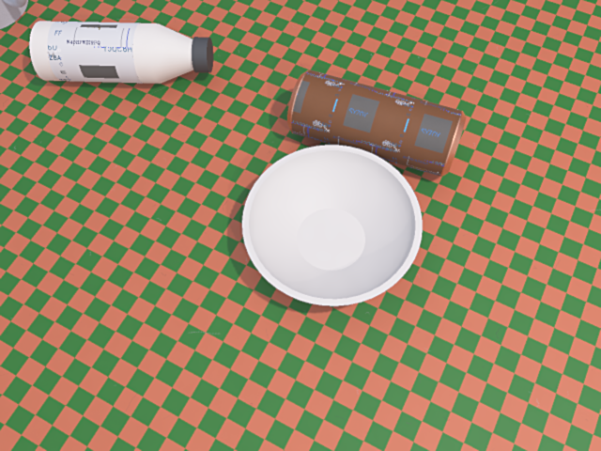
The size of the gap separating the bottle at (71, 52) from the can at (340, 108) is 0.08 meters.
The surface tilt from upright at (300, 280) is 51 deg.
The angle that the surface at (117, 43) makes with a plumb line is 65 deg.
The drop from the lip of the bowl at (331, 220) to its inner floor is 0.03 meters.
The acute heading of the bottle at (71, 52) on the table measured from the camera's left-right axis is 3 deg.
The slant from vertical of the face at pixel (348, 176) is 49 deg.
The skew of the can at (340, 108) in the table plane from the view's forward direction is 67 deg.
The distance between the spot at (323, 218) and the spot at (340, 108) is 0.09 meters.
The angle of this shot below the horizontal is 64 deg.
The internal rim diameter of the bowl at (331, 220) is 0.12 meters.
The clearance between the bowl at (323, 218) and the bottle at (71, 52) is 0.12 meters.
